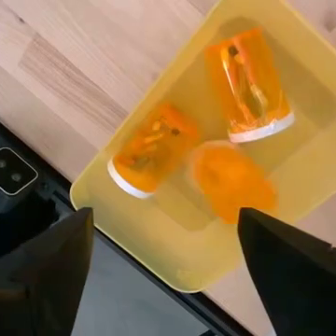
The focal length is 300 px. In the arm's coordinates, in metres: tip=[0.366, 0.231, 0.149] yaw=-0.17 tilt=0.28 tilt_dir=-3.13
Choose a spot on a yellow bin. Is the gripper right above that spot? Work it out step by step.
Yellow bin: at (331, 140)
Spot straight below the gripper: (209, 119)
Offset right in the picture ≈ 0.093 m
Offset up in the picture ≈ -0.011 m
Picture right, in the arm's axes = (cos(yaw), sin(yaw)) = (cos(-0.17), sin(-0.17)) = (0.986, -0.169)
Picture up, in the arm's axes = (-sin(yaw), cos(yaw)) = (0.169, 0.986)
Move = offset right · picture right + offset up · picture up = 0.093 · (0.986, -0.169) + (-0.011) · (0.169, 0.986) = (0.090, -0.027) m
Goal = tip + move = (0.366, 0.231) + (0.090, -0.027) = (0.456, 0.204) m
Distance to move = √(0.090² + (-0.027)²) = 0.094 m
Lined up (within 0.02 m)? 0.094 ≥ 0.02, so no
